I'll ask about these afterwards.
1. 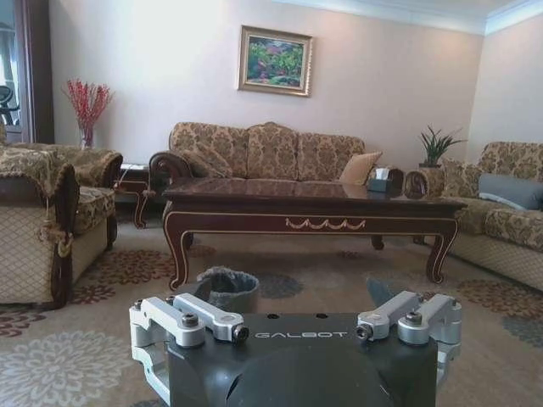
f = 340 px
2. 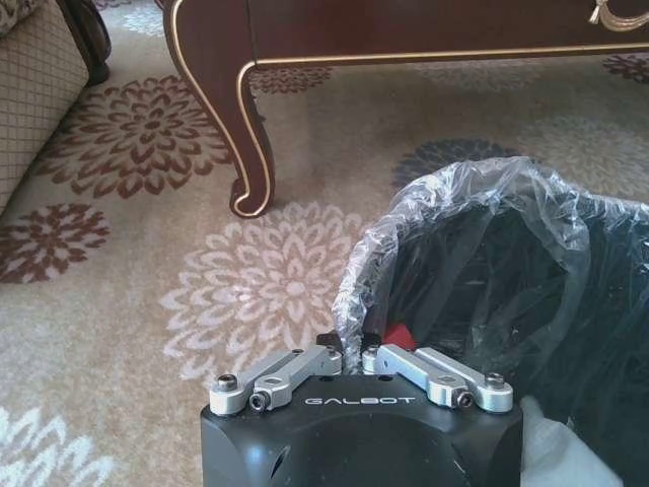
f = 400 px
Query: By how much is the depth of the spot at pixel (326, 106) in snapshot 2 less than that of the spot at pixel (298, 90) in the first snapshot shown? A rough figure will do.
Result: 9 feet
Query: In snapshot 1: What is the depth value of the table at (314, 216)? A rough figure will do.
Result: 6 feet
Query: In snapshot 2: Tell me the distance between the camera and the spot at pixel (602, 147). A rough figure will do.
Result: 3 feet
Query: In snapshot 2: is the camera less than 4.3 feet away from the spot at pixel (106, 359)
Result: Yes
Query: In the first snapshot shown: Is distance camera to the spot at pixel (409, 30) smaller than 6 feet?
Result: No
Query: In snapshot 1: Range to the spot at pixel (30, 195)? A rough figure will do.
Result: 4 feet
